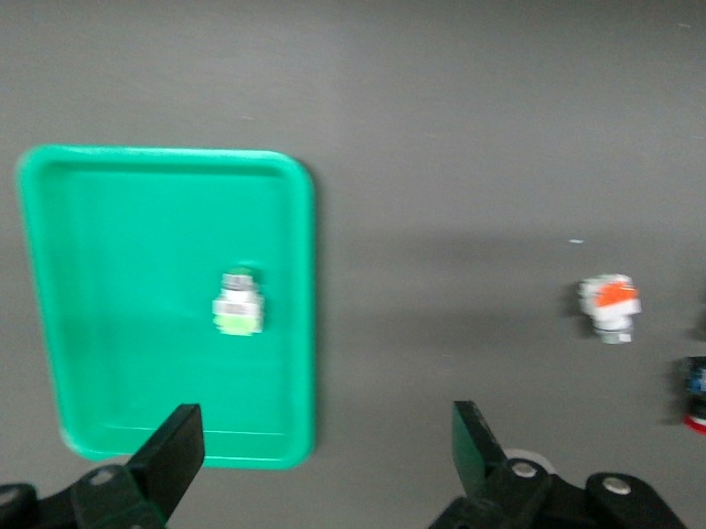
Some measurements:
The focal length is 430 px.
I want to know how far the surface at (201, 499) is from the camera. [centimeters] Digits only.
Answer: 50.4
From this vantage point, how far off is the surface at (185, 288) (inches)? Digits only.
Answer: 17.0
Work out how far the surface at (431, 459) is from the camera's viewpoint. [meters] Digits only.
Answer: 0.482
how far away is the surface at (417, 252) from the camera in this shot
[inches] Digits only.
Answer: 16.5
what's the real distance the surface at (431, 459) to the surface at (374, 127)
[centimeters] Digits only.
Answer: 36.4
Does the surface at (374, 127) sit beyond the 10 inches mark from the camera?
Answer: Yes.
